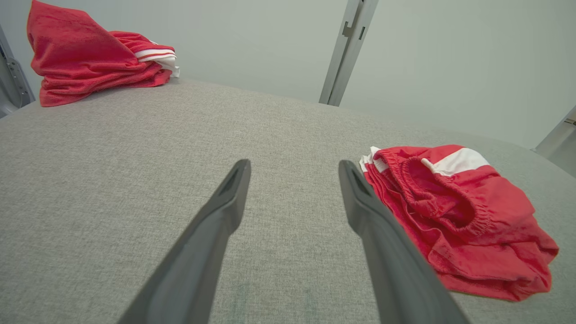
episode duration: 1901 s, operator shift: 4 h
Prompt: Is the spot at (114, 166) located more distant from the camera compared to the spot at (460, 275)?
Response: yep

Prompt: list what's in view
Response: Two bunched red and white fabric items, a grey textured surface, two dark gripper fingers, and a pale wall with metal frame pieces.

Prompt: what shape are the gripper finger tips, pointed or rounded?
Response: Rounded, blunt tips

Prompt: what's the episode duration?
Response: 1901 s

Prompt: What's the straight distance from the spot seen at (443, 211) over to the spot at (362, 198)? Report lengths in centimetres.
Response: approx. 17.2 centimeters

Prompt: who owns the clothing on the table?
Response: Can't tell who owns it from a photo.

